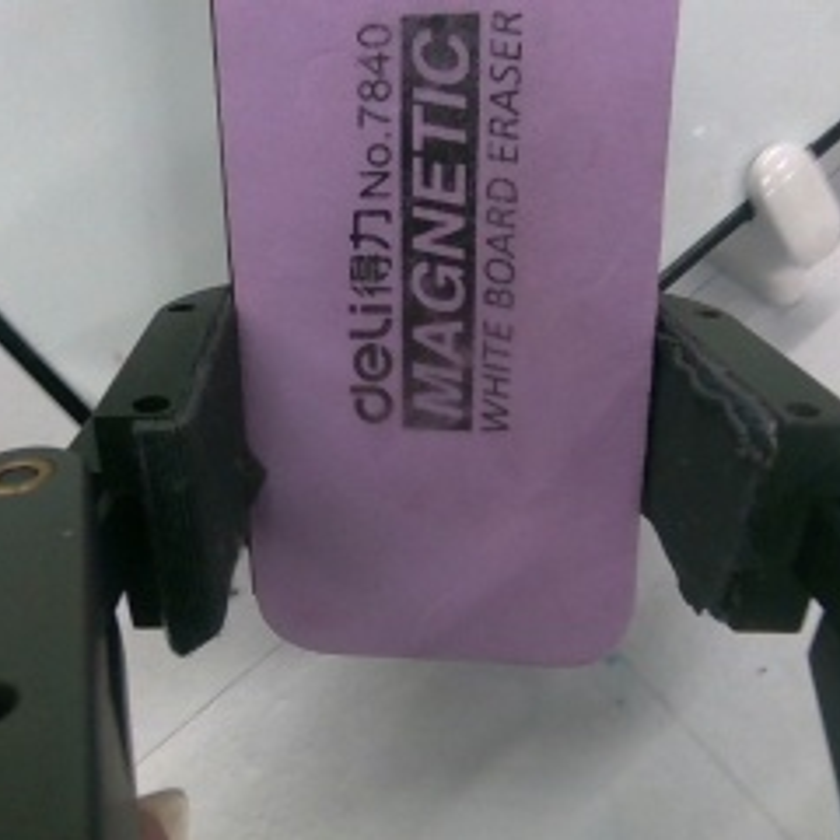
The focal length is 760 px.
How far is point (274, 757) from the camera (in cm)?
14.3
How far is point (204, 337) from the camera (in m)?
0.094
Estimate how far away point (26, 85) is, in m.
0.100
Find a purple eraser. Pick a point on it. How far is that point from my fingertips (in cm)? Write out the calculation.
Where the fingertips would meet: pixel (422, 387), depth ≈ 10.8 cm
Purple eraser: pixel (446, 127), depth ≈ 9.2 cm
Forward = object depth − fingertip depth = 9.2 − 10.8 = -1.6 cm
Right of the fingertips ≈ 0.2 cm
Down from the fingertips ≈ -3.1 cm
Straight-line distance = √(forward² + right² + down²) = √((-1.6)² + 0.2² + (-3.1)²) = 3.5 cm
